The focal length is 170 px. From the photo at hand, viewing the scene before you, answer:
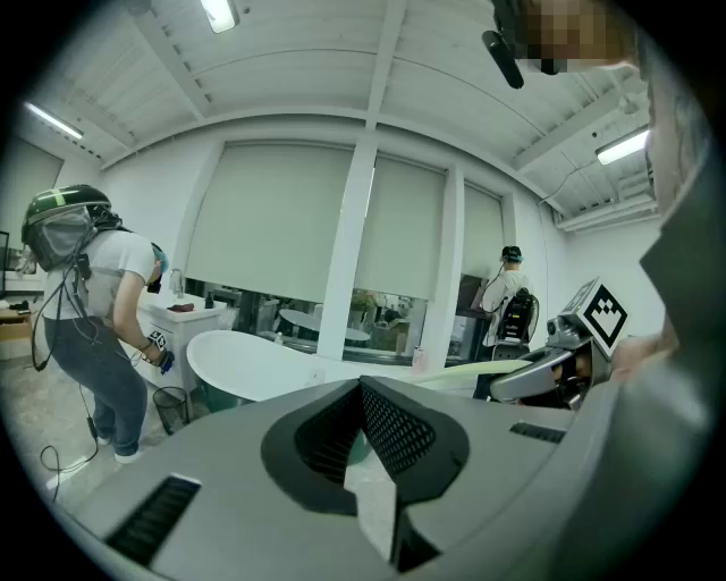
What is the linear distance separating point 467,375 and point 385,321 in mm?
1581

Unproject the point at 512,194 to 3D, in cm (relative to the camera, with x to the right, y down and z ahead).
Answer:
(178.7, -115.9, 150.1)

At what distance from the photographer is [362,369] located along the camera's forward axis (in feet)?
4.146

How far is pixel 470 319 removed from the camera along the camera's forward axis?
1903mm

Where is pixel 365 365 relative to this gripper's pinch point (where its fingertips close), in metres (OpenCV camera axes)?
(0.018, 0.643, 1.403)

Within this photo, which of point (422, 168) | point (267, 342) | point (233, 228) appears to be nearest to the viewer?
point (267, 342)

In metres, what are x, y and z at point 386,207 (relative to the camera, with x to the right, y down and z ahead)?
(0.219, -0.792, 1.508)

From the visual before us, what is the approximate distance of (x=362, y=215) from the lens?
1.353 m

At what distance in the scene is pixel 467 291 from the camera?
5.898 feet

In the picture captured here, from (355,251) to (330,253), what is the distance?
0.790 ft

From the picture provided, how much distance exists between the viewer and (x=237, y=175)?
134.1cm

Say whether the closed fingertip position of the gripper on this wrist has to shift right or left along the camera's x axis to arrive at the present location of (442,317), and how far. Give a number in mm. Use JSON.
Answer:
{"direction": "right", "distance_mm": 693}

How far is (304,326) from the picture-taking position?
177.0 centimetres

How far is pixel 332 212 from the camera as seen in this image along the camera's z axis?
1.442 metres

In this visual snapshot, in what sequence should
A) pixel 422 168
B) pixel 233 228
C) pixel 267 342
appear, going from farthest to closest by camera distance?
pixel 422 168
pixel 233 228
pixel 267 342

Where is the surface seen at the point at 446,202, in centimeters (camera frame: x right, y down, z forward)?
(85.1, -90.6, 153.5)

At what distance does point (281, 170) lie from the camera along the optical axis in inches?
54.77

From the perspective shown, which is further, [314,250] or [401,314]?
[401,314]

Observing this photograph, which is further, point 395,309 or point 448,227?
point 395,309

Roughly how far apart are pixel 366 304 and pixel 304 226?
951mm

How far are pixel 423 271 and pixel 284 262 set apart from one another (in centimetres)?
126.1

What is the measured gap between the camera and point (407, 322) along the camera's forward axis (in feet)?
5.811

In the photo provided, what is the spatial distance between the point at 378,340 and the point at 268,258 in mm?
1337

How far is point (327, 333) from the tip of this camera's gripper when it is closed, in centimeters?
126.2

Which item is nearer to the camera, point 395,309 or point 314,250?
point 314,250

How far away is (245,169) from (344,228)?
130.9cm

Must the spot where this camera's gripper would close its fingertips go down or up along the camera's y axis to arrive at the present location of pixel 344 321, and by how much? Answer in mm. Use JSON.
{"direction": "down", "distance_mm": 187}
